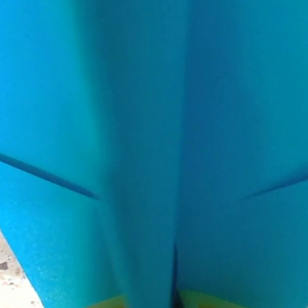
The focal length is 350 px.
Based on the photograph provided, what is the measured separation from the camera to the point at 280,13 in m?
0.073

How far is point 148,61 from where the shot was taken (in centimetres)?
7.6

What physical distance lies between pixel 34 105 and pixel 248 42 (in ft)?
0.159

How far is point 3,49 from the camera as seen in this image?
0.250 feet

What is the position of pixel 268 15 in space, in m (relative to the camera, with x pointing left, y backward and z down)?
(-0.024, -0.074, -0.029)

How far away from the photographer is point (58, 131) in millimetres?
79

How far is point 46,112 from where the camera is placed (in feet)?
0.257

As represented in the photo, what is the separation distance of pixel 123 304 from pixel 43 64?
0.056m

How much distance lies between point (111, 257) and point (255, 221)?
36 millimetres

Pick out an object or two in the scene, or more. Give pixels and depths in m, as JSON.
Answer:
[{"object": "paper plane", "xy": [228, 95], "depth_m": 0.077}]

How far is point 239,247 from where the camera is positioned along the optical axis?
0.081 metres

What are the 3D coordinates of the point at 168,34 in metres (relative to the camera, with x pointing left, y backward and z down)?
(-0.003, -0.075, -0.025)

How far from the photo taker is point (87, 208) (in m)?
0.082

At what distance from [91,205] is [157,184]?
17mm

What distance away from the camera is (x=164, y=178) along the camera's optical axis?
80 mm
